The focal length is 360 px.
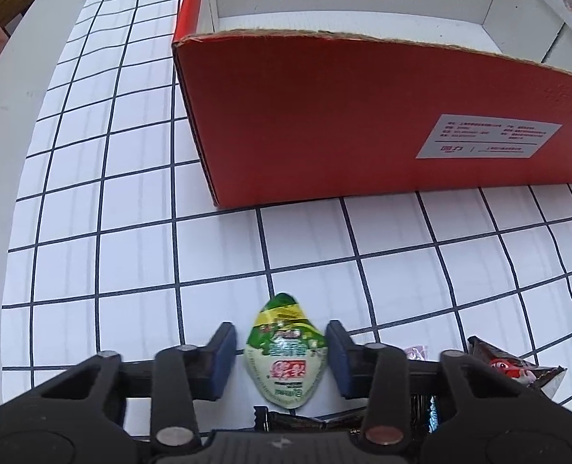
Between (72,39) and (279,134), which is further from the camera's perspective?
(72,39)

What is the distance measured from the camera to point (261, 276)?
0.592ft

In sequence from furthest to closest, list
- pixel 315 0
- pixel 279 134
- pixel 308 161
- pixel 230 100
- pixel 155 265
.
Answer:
1. pixel 315 0
2. pixel 155 265
3. pixel 308 161
4. pixel 279 134
5. pixel 230 100

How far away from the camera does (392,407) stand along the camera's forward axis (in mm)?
68

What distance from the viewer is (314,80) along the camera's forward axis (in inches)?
4.47

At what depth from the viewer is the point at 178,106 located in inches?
9.08

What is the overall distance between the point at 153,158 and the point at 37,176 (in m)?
0.093

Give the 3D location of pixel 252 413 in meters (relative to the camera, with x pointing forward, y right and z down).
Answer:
(0.151, -0.016, 0.085)

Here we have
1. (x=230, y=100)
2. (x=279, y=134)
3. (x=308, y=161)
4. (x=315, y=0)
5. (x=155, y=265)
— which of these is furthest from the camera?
(x=315, y=0)

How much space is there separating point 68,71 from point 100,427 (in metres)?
0.314

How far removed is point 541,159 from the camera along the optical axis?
175 millimetres

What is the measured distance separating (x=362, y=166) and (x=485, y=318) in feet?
0.353

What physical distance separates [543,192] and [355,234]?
0.152 metres

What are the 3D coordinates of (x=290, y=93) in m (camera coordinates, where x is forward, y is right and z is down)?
(0.119, 0.002, -0.049)

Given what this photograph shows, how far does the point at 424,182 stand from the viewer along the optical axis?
0.632 ft

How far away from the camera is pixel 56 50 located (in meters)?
0.275

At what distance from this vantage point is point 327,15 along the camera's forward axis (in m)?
0.280

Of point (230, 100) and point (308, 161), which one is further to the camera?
point (308, 161)

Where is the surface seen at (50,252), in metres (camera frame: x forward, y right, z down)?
(0.183, -0.143, 0.011)

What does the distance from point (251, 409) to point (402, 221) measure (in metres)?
0.129

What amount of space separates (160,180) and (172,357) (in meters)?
0.137

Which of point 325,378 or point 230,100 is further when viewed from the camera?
point 325,378

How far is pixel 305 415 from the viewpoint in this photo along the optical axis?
0.495 ft
